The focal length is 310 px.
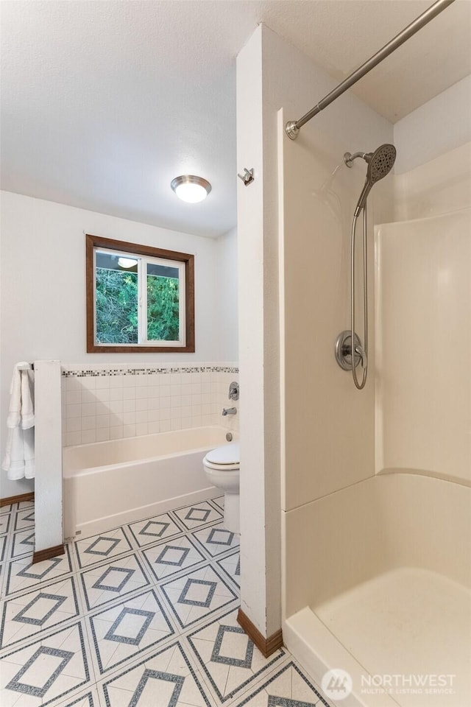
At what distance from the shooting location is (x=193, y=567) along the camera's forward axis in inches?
64.9

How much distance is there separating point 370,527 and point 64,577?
1.53 metres

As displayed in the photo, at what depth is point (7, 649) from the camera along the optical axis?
1.19 metres

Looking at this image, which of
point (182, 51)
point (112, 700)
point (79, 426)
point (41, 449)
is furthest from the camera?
point (79, 426)

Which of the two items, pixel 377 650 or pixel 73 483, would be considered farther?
pixel 73 483

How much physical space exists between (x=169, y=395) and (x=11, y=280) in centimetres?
155

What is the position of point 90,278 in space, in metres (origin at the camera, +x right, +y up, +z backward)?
(-1.22, 0.63, -2.64)

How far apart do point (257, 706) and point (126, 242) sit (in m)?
2.98

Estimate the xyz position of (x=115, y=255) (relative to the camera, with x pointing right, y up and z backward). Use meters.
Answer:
(-1.10, 0.89, -2.88)

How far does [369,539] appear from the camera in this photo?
144 cm

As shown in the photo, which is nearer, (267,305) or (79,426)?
(267,305)

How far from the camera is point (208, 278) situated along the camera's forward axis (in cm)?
326

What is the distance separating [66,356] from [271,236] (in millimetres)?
2089

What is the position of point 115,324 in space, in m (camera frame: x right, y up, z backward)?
(-1.10, 0.27, -2.88)

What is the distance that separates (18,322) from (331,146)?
2394 mm

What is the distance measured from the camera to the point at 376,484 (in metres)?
1.50

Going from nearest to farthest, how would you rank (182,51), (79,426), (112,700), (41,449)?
(112,700)
(182,51)
(41,449)
(79,426)

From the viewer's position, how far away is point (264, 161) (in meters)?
1.16

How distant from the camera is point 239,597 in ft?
4.67

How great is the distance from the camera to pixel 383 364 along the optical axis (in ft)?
5.08

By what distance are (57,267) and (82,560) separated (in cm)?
207

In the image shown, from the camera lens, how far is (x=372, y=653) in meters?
1.06
